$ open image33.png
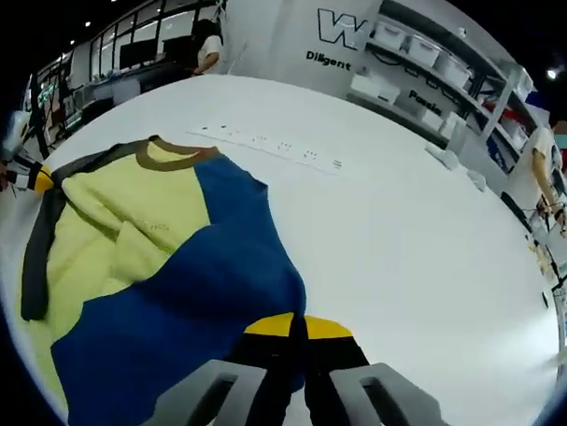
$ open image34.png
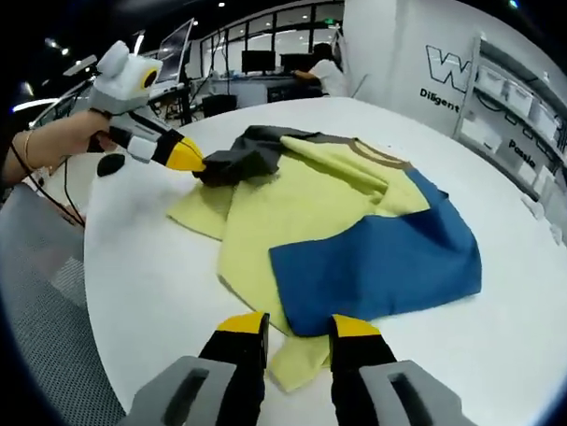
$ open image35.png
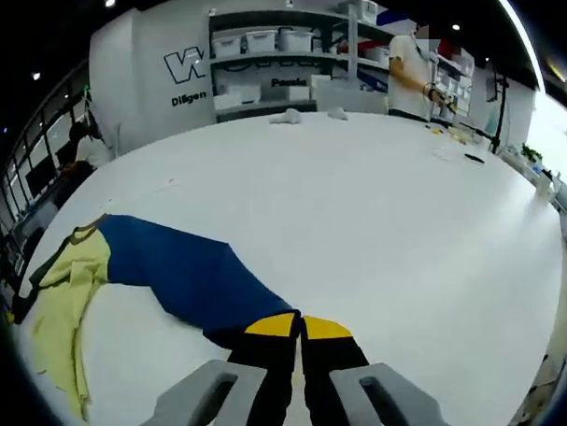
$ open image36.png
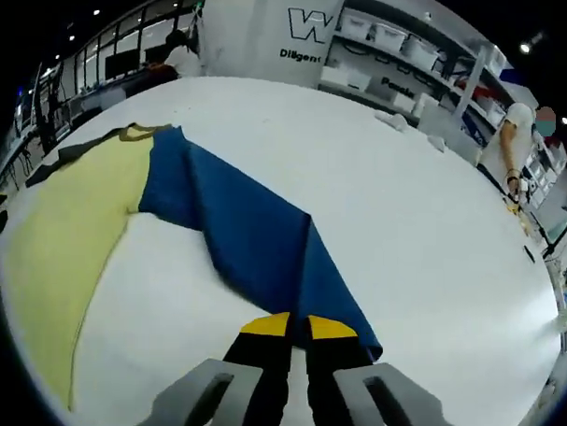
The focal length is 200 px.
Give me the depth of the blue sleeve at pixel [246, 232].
0.17 m

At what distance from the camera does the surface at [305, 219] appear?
0.19 m

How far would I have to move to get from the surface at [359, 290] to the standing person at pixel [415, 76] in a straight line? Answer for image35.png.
1.42 m

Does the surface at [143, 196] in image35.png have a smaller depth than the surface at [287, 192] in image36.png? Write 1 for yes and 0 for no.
0

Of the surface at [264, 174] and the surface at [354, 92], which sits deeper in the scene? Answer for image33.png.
the surface at [354, 92]

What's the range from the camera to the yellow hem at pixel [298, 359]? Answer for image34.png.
0.11 m

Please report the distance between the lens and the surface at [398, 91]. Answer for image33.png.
1.49 m

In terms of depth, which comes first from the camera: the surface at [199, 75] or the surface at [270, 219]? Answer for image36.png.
the surface at [270, 219]

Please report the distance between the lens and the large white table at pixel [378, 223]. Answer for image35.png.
0.24 m

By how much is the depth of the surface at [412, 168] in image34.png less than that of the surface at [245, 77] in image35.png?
1.70 m

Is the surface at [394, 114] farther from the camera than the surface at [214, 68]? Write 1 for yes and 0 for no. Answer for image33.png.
1

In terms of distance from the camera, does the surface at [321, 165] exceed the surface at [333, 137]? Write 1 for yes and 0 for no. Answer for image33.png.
0

